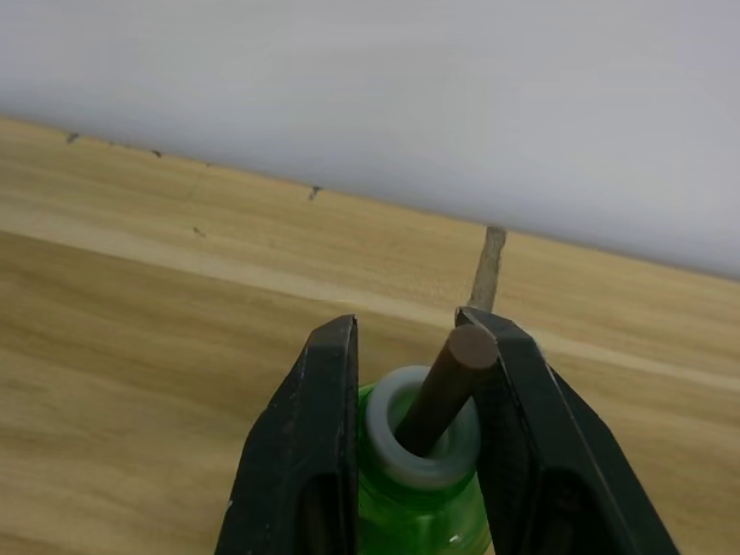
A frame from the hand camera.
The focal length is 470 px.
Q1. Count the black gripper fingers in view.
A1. two

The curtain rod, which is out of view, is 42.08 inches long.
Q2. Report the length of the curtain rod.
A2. 42.08 inches

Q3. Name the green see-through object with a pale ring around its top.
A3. a bottle

Q4. Is the green liquid bottle located at [415, 520] more distant from the camera than 12 centimeters?
A4. No.

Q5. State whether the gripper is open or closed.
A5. open

